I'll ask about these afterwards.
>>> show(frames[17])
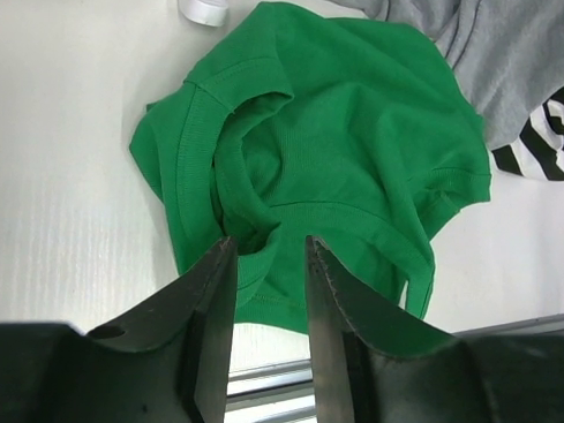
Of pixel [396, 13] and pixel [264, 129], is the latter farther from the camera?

no

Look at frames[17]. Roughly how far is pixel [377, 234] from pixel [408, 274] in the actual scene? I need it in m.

0.040

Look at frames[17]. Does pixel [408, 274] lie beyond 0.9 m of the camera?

no

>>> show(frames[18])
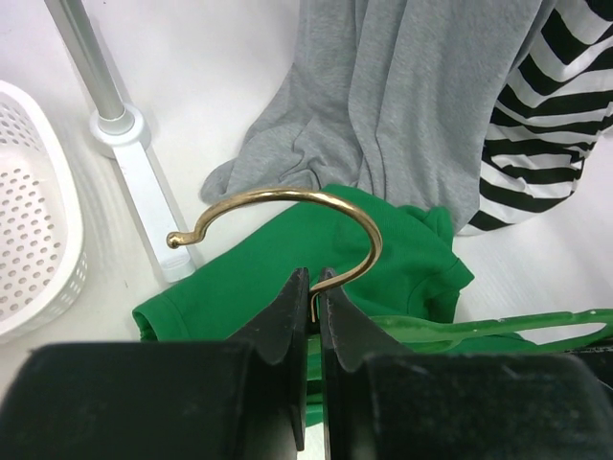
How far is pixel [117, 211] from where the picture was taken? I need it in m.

0.384

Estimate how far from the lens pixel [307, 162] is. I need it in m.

0.408

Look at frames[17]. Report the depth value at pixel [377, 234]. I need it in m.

0.370

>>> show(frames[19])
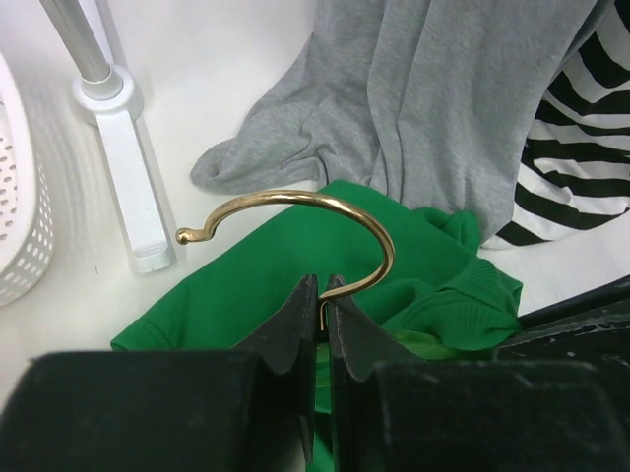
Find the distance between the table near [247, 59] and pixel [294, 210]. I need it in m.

0.202

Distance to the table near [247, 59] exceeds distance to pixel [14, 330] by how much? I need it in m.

0.121

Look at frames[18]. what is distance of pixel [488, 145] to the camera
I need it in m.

0.431

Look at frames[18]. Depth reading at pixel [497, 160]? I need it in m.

0.434

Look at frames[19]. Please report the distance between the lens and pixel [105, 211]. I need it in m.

0.343

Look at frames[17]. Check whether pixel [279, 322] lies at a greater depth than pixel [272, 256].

yes

